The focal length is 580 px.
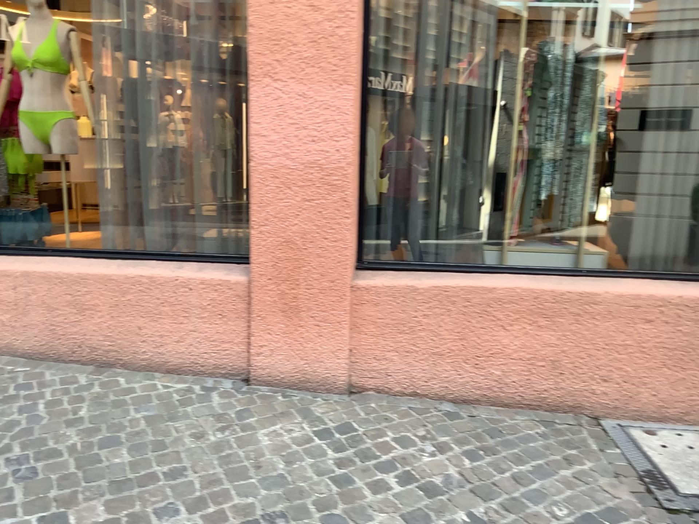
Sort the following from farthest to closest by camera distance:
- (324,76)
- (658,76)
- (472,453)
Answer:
(658,76)
(324,76)
(472,453)

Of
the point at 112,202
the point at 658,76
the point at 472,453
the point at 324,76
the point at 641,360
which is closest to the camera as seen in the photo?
the point at 472,453

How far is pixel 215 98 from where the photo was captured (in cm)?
319

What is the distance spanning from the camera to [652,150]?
305cm

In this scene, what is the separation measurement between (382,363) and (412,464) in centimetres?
66

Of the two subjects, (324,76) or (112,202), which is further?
(112,202)

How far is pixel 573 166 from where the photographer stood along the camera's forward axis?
3.32 metres

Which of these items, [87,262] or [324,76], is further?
[87,262]

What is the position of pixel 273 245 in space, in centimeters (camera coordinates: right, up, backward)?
(-34, 8, -281)

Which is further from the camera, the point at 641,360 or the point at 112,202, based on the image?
the point at 112,202

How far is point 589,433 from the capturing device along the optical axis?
2.67m

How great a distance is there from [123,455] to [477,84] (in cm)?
248

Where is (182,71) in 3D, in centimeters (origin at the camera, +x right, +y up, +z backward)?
(-88, 105, -317)

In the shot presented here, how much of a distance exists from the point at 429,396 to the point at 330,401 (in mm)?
502

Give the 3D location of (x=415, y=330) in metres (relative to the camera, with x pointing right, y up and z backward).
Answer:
(0.35, -0.34, -2.88)

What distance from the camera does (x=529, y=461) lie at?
2402 mm

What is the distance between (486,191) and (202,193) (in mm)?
1610

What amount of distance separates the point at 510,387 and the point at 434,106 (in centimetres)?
152

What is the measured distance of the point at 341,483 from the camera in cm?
220

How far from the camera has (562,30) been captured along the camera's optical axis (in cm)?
322

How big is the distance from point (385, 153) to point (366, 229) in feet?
1.43

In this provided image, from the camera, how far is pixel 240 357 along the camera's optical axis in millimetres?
2980

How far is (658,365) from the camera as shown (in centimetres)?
282
